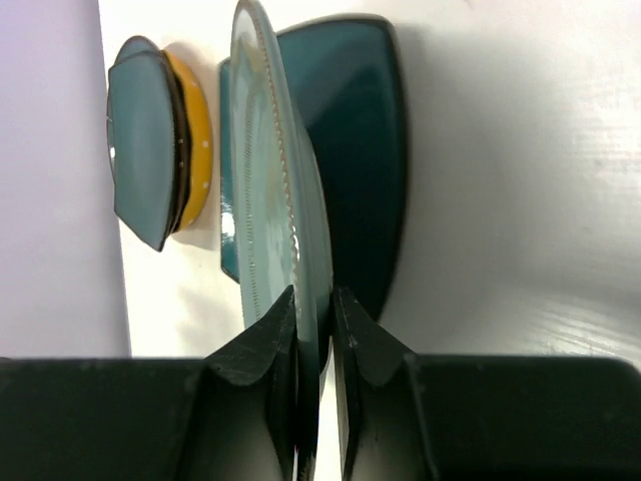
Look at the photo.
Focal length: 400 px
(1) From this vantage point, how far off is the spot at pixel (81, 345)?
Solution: about 0.671 meters
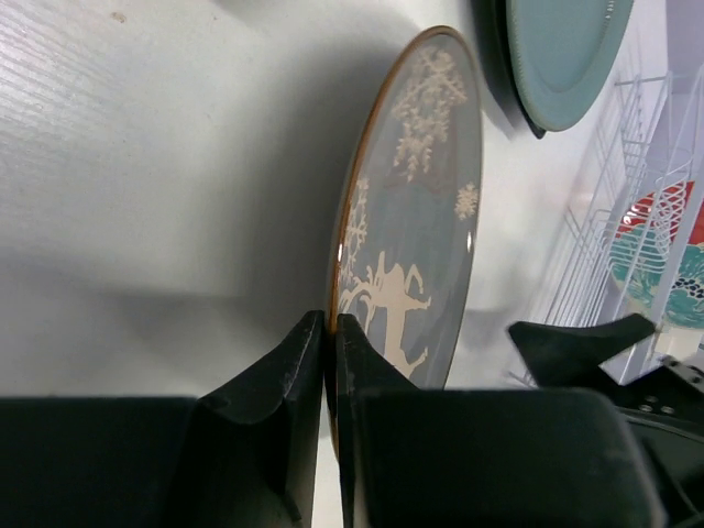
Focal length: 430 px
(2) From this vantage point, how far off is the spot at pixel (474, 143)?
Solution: about 0.266 meters
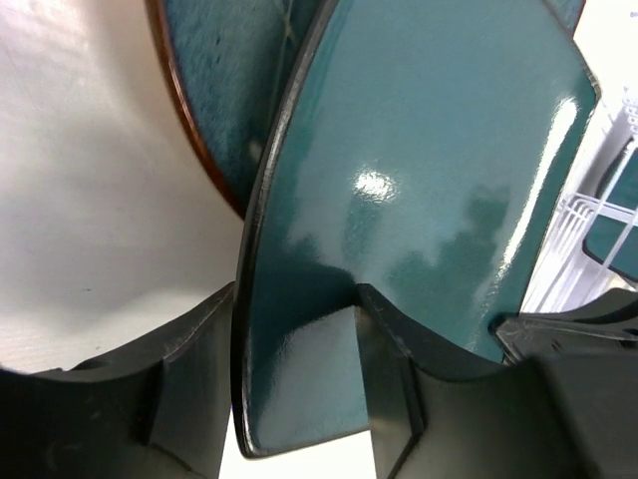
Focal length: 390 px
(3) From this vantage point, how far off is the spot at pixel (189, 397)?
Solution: about 0.094 meters
